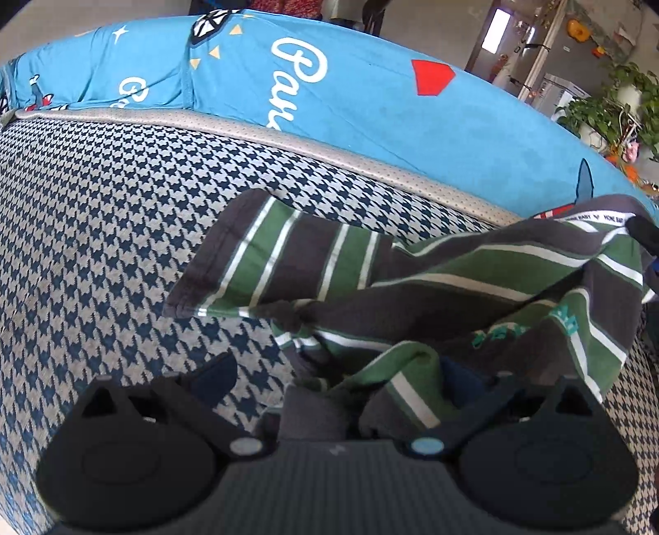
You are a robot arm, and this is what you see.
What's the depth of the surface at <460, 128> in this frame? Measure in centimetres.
Around 34.8 cm.
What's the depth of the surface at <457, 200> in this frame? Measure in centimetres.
Around 37.9 cm.
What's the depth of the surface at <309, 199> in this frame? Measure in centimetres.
Around 31.8 cm.
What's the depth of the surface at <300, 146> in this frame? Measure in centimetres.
Around 36.8 cm.
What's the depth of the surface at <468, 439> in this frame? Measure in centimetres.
Around 6.1 cm.
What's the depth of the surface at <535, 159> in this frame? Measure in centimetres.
Around 34.5 cm.
